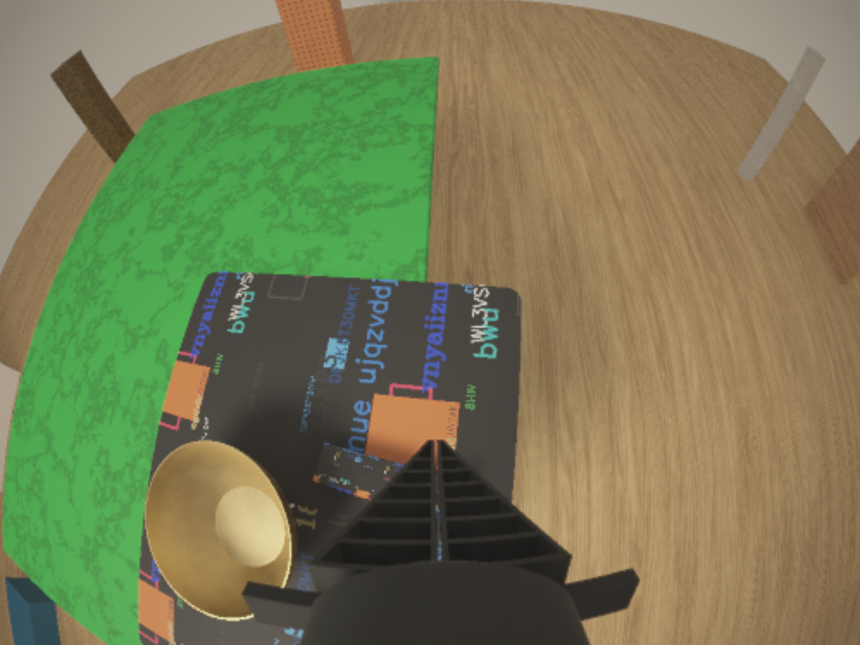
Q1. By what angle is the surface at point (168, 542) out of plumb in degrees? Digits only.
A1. 20

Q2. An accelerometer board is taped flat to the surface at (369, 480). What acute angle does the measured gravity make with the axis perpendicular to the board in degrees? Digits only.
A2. 0

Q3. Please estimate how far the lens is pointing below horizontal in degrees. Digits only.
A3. 66

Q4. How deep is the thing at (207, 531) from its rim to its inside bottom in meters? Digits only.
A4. 0.072

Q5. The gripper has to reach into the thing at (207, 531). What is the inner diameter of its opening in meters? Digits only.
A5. 0.166

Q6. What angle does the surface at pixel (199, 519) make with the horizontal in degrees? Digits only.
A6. 49

